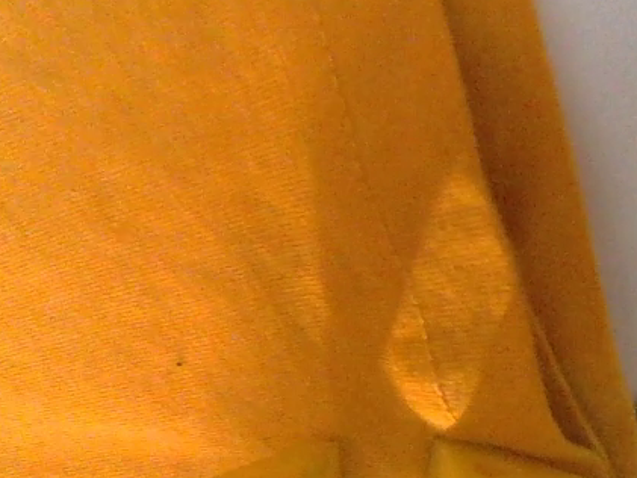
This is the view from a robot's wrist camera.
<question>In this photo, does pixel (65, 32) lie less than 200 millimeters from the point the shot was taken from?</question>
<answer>yes</answer>
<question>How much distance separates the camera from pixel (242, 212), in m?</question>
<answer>0.08 meters</answer>
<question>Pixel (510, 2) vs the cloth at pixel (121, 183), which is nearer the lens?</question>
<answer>pixel (510, 2)</answer>
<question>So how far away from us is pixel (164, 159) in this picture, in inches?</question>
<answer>3 inches</answer>
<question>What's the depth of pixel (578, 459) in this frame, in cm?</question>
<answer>8 centimeters</answer>
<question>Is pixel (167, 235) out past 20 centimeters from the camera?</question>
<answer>no</answer>
